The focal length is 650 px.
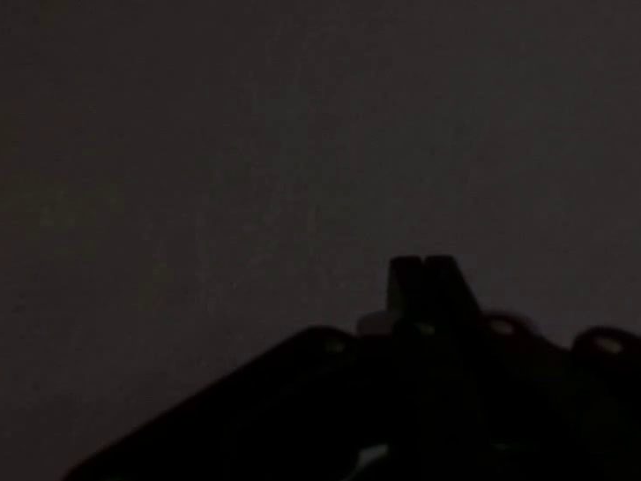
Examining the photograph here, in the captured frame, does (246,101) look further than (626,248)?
Yes

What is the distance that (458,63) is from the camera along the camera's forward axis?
0.32 metres

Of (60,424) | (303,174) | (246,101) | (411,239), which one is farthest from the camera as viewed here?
(246,101)

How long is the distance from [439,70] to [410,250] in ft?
0.38

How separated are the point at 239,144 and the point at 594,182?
153 millimetres

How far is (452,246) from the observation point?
24.2cm

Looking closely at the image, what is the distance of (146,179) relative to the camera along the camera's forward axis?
293 mm

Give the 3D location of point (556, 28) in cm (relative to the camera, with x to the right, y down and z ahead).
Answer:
(11.8, -10.6, 32.8)

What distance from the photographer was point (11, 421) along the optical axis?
221mm

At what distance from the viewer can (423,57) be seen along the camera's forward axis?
1.068 feet

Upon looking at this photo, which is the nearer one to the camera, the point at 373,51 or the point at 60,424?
the point at 60,424

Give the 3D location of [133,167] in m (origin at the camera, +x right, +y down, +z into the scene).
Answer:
(-0.087, -0.034, 0.300)

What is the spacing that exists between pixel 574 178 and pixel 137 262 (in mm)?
177

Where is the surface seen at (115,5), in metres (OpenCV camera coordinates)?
(-0.129, -0.147, 0.407)

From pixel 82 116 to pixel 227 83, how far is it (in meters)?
0.08

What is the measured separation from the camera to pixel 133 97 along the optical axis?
0.34m

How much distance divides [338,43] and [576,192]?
0.508 ft

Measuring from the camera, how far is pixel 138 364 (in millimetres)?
229

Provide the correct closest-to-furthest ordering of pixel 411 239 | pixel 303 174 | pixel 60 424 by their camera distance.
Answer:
pixel 60 424, pixel 411 239, pixel 303 174

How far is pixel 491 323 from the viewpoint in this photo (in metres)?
0.13

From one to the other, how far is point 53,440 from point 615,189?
22.3 centimetres

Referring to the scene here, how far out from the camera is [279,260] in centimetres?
25.0

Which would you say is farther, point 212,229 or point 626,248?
point 212,229
